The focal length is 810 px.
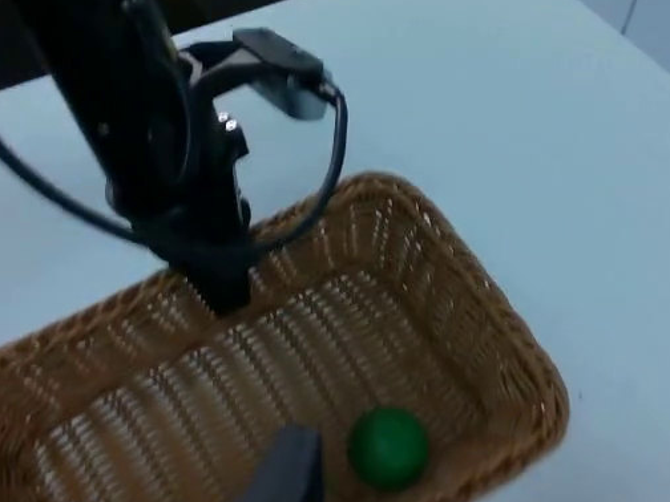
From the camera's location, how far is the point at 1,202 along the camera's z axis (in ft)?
2.215

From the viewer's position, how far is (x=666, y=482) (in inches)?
20.78

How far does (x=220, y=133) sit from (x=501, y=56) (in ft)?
1.607

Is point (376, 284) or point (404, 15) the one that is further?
point (404, 15)

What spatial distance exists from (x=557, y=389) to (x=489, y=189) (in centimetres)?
29.5

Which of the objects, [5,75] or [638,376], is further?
[5,75]

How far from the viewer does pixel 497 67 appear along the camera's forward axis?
0.801 m

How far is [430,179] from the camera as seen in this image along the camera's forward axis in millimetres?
700

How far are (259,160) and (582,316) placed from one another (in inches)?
11.91

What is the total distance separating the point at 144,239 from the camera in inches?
15.69

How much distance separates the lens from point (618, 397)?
56.8cm

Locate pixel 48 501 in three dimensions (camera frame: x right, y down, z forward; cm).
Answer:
(-16.3, 14.3, 46.9)

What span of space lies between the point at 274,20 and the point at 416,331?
1.433 feet

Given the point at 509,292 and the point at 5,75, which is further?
the point at 5,75

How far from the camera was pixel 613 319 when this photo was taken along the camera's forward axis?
611 mm

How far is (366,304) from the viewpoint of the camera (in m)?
0.552

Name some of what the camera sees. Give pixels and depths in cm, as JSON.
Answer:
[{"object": "basket", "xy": [492, 359], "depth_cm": 47.2}]

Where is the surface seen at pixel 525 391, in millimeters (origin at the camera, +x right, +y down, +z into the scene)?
(106, 78, 448)
